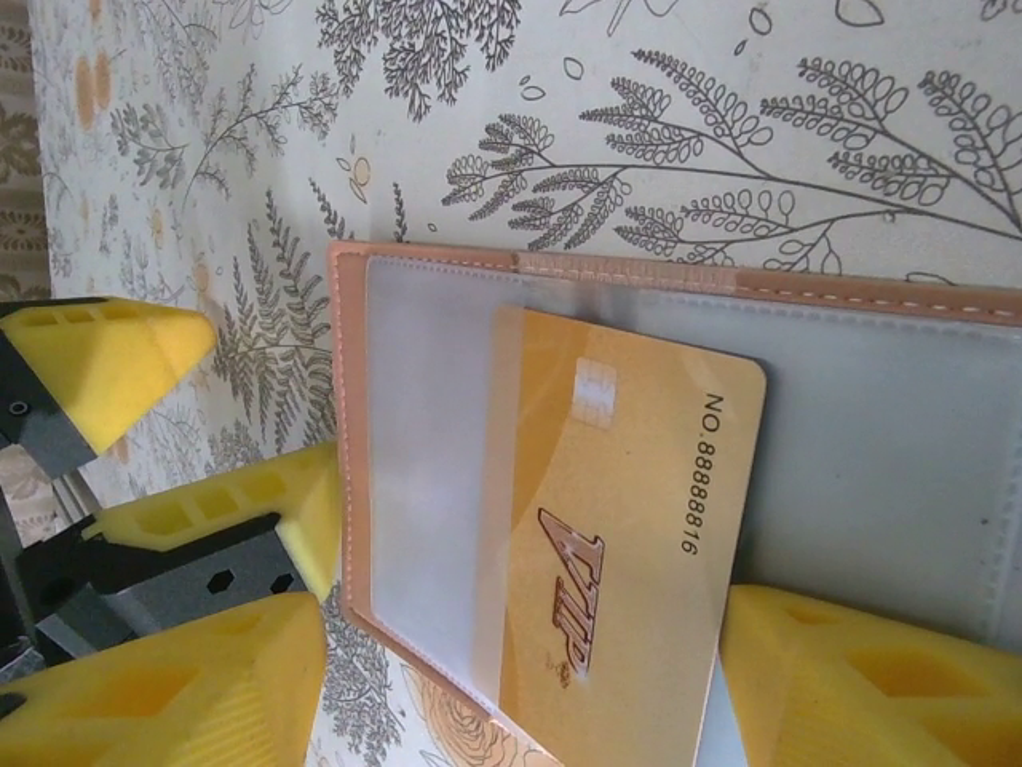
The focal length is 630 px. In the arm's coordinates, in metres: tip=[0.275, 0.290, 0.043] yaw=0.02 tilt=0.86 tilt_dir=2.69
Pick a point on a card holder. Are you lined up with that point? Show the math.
Card holder: at (882, 510)
Where the gripper would land, going straight down: (611, 579)
Error right in the picture ≈ 0.040 m
Error up in the picture ≈ 0.018 m
Picture right, in the arm's axes = (cos(yaw), sin(yaw)) = (cos(0.02), sin(0.02)) = (1.000, 0.020)
Picture up, in the arm's axes = (-sin(yaw), cos(yaw)) = (-0.020, 1.000)
Move = error right * picture right + error up * picture up = 0.040 * (1.000, 0.020) + 0.018 * (-0.020, 1.000) = (0.040, 0.019) m
New position = tip + move = (0.275, 0.290) + (0.040, 0.019) = (0.315, 0.309) m
Distance to move = sqrt(0.040^2 + 0.019^2) = 0.044 m
Lined up (within 0.02 m)? 0.044 >= 0.02, so no
